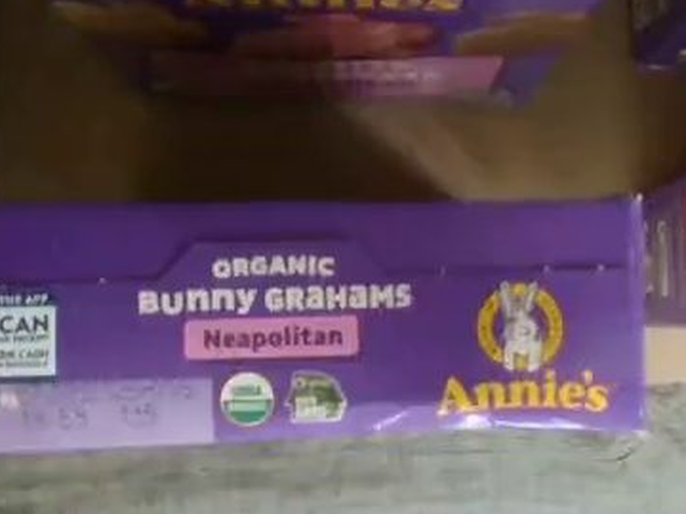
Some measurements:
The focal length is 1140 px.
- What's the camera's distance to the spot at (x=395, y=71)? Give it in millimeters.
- 366 mm
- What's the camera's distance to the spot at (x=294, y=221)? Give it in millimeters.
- 213 mm
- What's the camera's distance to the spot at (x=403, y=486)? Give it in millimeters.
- 477 mm
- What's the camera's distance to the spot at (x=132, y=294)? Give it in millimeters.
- 212 mm
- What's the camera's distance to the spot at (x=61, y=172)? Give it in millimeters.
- 414 mm
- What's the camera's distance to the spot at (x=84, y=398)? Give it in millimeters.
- 210 mm
